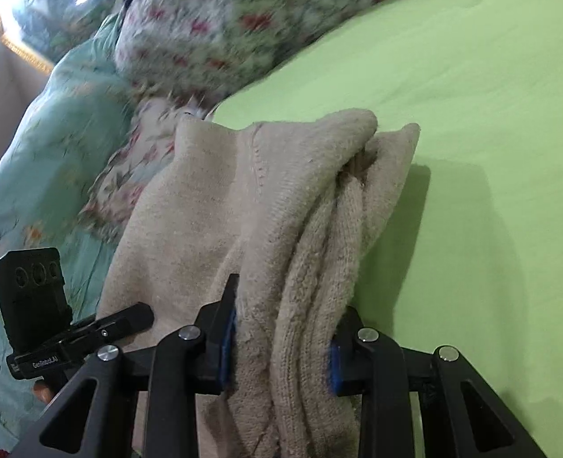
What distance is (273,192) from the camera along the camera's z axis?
0.387 feet

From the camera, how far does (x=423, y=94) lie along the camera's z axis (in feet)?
0.652

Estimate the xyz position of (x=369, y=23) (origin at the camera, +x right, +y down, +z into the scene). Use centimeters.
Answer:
(12.1, -27.2, 27.7)

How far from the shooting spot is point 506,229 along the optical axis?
0.120 metres

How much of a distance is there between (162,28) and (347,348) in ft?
1.982

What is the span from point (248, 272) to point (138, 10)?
62.3 centimetres

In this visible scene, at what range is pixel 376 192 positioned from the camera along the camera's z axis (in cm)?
12.6

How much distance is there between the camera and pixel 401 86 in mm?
220

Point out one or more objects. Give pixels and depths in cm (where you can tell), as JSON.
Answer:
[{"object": "green sheet", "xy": [503, 141], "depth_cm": 13.3}, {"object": "teal bedcover", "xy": [34, 194]}]

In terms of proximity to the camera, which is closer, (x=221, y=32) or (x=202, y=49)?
(x=221, y=32)

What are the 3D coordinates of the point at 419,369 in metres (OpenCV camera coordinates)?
(0.043, 0.044, 0.069)

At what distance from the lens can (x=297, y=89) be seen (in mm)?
352

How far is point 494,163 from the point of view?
0.450 feet

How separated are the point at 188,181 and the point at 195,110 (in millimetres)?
501

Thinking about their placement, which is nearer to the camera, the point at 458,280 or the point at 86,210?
the point at 458,280

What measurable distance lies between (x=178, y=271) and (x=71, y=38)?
4.399 ft

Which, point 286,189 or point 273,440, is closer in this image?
point 273,440

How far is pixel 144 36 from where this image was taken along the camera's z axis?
1.436 feet
